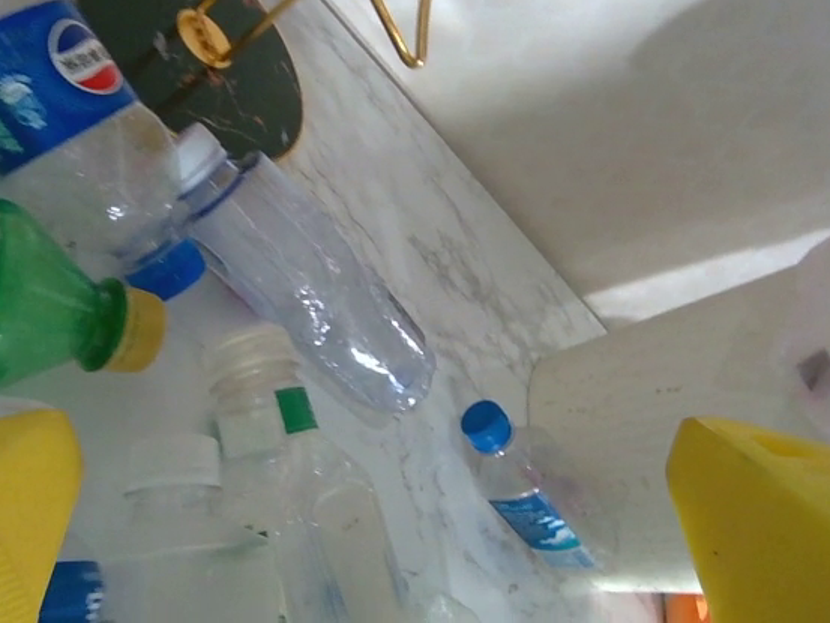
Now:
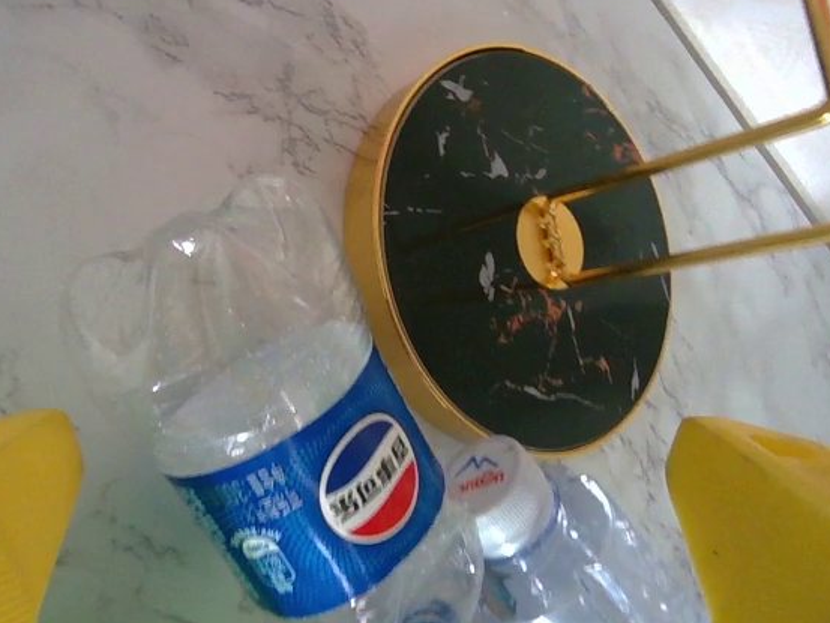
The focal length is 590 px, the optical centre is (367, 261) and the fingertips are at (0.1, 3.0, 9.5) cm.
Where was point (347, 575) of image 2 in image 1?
[83, 110]
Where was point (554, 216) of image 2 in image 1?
[204, 23]
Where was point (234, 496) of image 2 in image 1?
out of view
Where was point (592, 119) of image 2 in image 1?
out of view
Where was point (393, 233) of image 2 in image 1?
[84, 0]
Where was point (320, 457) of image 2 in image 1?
[46, 26]
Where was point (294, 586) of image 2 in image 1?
[46, 120]
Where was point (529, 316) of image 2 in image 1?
[197, 77]
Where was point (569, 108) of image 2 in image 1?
out of view
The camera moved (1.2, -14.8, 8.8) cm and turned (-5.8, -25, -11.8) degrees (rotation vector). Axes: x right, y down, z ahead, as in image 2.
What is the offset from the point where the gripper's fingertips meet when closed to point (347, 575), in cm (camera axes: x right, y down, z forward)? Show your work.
Same point in image 1: (83, 110)
Lens distortion: small
With the camera's turn undone = (83, 110) rotated by (5.8, 25, 11.8) degrees = (393, 34)
Shift in y = 34 − 575 = -541 px
Pixels from centre = 34 − 261 = -227 px
Depth = (focal length × move down − pixels from centre × move ahead) / shift = (590 × (-14.8) − (-227) × 8.8) / (-541) = (-8732 − (-1997.6)) / (-541) = -6734.4 / (-541) = 12.4 cm
Right of the camera = (x − centre x) × depth / focal length = (347 − 367) × 12.4 / 590 = -0.4 cm
Down from the camera = (y − centre y) × depth / focal length = (575 − 261) × 12.4 / 590 = 6.6 cm
Offset = (right, down, depth) − fingertips = (-0.4, 6.6, 12.4) − (0.1, 3.0, 9.5) = (-0.5, 3.6, 2.9) cm
Between the fingers? no
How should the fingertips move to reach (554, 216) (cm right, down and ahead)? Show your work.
Same point in image 1: (204, 23)
Lens distortion: small
With the camera's turn undone = (204, 23) rotated by (5.8, 25, 11.8) degrees = (524, -51)
Shift in y = -51 − 216 = -267 px
Pixels from centre = -51 − 261 = -312 px
Depth = (focal length × move down − pixels from centre × move ahead) / shift = (590 × (-14.8) − (-312) × 8.8) / (-267) = (-8732 − (-2745.6)) / (-267) = -5986.4 / (-267) = 22.4 cm
Right of the camera = (x − centre x) × depth / focal length = (554 − 367) × 22.4 / 590 = 7.1 cm
Down from the camera = (y − centre y) × depth / focal length = (216 − 261) × 22.4 / 590 = -1.7 cm
Offset = (right, down, depth) − fingertips = (7.1, -1.7, 22.4) − (0.1, 3.0, 9.5) = (7.0, -4.7, 12.9) cm
Between the fingers? no
